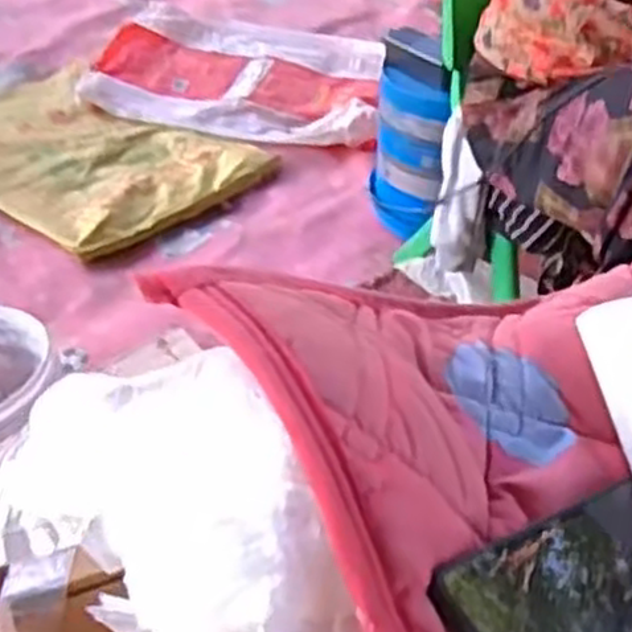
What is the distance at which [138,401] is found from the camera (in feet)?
1.55

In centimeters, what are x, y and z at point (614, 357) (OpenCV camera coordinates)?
(17.1, 2.4, 52.7)

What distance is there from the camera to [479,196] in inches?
46.15

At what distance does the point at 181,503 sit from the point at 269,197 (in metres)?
1.25

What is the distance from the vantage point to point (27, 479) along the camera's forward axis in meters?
0.46

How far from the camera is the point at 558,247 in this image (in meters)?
1.15

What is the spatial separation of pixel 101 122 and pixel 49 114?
0.11 m

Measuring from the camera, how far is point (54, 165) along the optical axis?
1.65 metres

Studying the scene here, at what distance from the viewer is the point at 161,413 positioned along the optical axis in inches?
18.15

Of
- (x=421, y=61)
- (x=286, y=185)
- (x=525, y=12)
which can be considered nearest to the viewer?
(x=525, y=12)

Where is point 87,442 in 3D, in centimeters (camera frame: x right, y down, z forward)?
(-10.8, 6.0, 46.4)

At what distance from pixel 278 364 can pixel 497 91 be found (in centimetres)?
74.1

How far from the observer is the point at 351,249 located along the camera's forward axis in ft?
4.96

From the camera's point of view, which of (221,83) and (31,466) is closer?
(31,466)

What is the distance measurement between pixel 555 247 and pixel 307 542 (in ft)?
2.71

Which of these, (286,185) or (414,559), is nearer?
(414,559)

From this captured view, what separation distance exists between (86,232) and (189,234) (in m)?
0.16

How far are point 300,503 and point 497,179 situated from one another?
2.567ft

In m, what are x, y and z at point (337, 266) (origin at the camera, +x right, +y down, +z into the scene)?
(0.035, -0.078, 1.470)

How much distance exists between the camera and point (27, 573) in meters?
0.57

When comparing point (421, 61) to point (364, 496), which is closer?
point (364, 496)

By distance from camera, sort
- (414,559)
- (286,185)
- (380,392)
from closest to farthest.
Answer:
1. (414,559)
2. (380,392)
3. (286,185)

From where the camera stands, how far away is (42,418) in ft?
1.57
